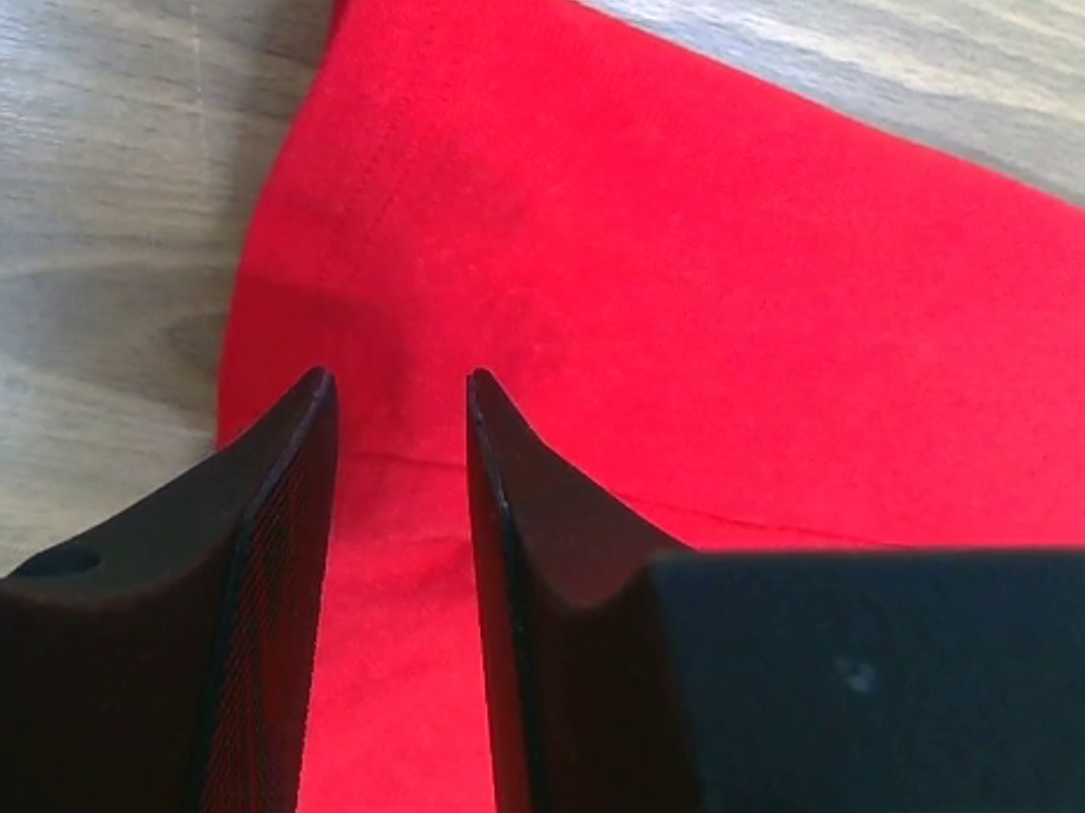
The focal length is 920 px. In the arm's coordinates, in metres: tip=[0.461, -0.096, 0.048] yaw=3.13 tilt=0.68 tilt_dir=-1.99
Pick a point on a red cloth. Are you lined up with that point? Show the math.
Red cloth: at (879, 343)
Where the gripper would land if it went straight down: (364, 346)
Gap right in the picture ≈ 0.118 m
Gap up in the picture ≈ -0.013 m
Picture right, in the arm's axes = (cos(yaw), sin(yaw)) = (cos(3.13), sin(3.13)) = (-1.000, 0.012)
Picture up, in the arm's axes = (-sin(yaw), cos(yaw)) = (-0.012, -1.000)
Move = gap right · picture right + gap up · picture up = 0.118 · (-1.000, 0.012) + (-0.013) · (-0.012, -1.000) = (-0.118, 0.014) m
Goal = tip + move = (0.461, -0.096) + (-0.118, 0.014) = (0.343, -0.082) m
Length of the move = √((-0.118)² + 0.014²) = 0.119 m
Lined up (within 0.02 m)? 0.119 ≥ 0.02, so no
